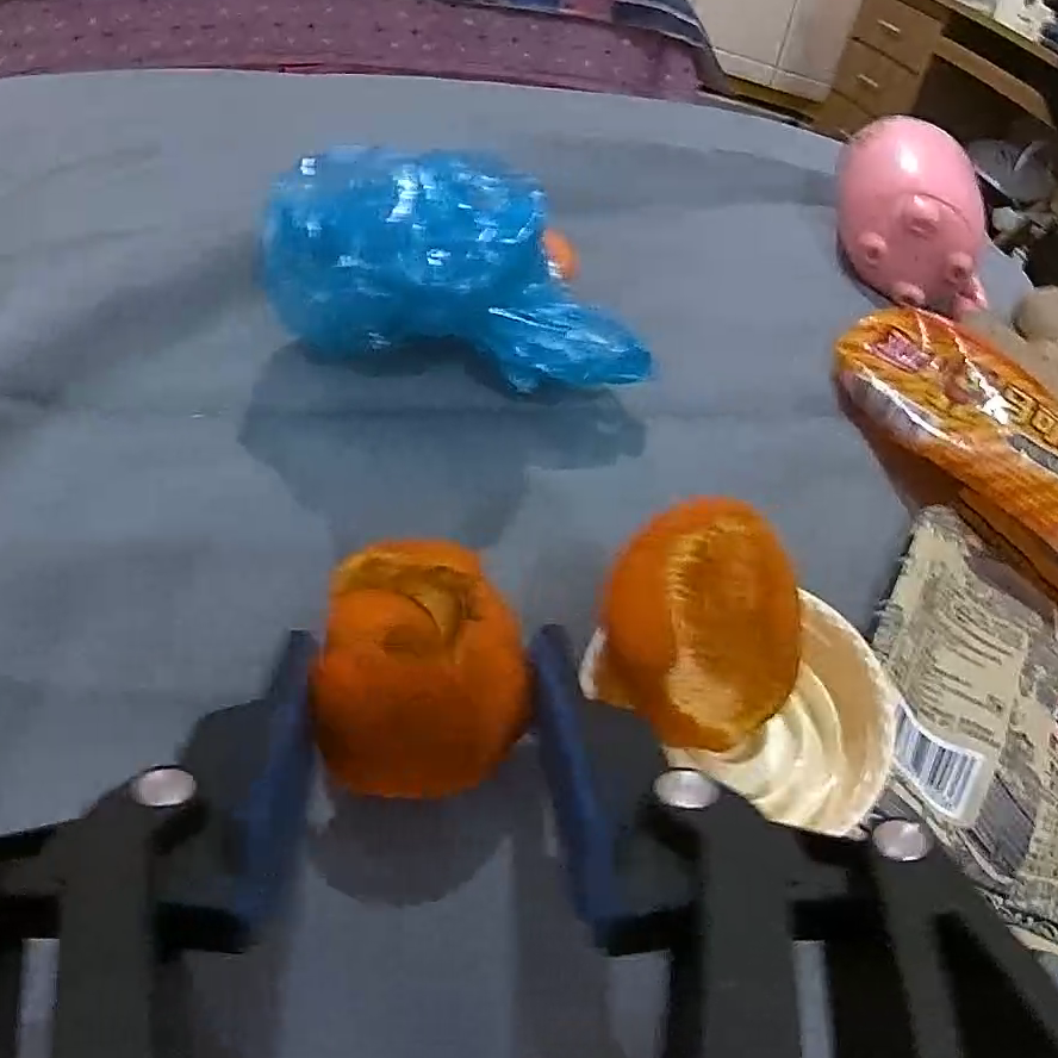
If tape were laid horizontally from the left edge of the picture, which would it reach using less tape, the orange peel ball or the cream cup? the orange peel ball
Which side of the orange peel ball, left or right from the camera's view, can a gripper come in from sideways with no risk of bumping the cream cup? left
